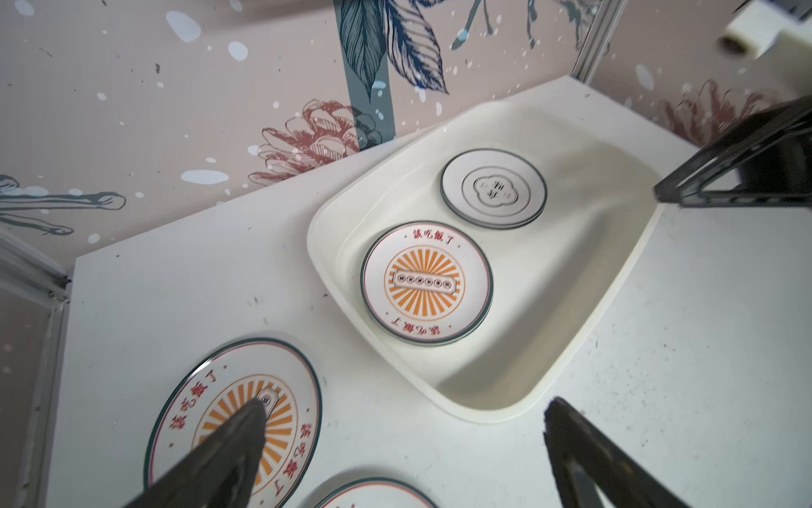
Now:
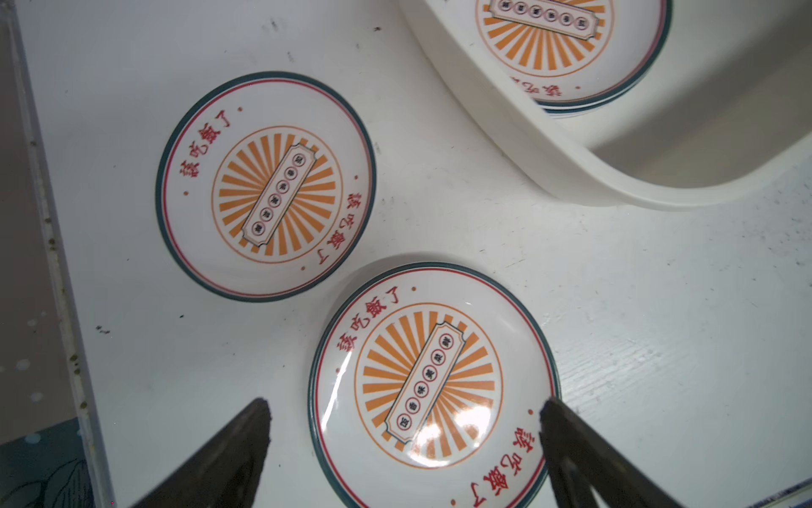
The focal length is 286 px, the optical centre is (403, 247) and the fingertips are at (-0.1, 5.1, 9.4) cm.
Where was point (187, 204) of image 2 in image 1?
[170, 454]
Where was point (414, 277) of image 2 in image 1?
[353, 495]
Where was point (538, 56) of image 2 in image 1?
[424, 307]
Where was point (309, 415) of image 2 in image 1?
out of view
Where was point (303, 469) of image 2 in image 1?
out of view
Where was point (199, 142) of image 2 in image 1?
[190, 398]
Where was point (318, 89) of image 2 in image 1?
[280, 345]
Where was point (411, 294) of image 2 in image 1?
out of view
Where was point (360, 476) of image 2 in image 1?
out of view
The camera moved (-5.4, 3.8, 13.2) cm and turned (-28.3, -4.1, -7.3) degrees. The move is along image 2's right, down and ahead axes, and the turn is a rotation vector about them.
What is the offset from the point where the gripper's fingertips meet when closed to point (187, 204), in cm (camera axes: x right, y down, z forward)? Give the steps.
In image 1: (170, 454)
Lens distortion: small, but non-square pixels can throw off triangulation
Depth by eye ~ 23.8 cm
Right of the camera ~ -18.1 cm
Down from the camera ~ -3.4 cm
Offset = (right, down, depth) - fingertips = (-18.1, -3.4, 23.8) - (-0.1, 5.1, 9.4) = (-18.0, -8.5, 14.4) cm
Would the fingertips close on that exact spot? no
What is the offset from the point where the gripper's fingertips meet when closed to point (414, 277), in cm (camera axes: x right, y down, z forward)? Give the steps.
In image 1: (353, 495)
Lens distortion: small
With the camera's turn undone = (353, 495) rotated by (28.3, 4.1, 7.3) degrees = (367, 305)
Parallax in x = 367 - 414 = -47 px
Pixels from centre = 367 - 403 = -36 px
Depth = (focal length * move right - pixels from centre * move ahead) / parallax = (286 * (-5.4) - (-36) * 13.2) / (-47) = (-1544.4 - (-475.2)) / (-47) = -1069.2 / (-47) = 22.7 cm
Right of the camera ~ 0.8 cm
Down from the camera ~ 2.2 cm
Offset = (right, down, depth) - fingertips = (0.8, 2.2, 22.7) - (-0.1, 5.1, 9.4) = (0.9, -2.9, 13.3) cm
Would the fingertips close on that exact spot? no
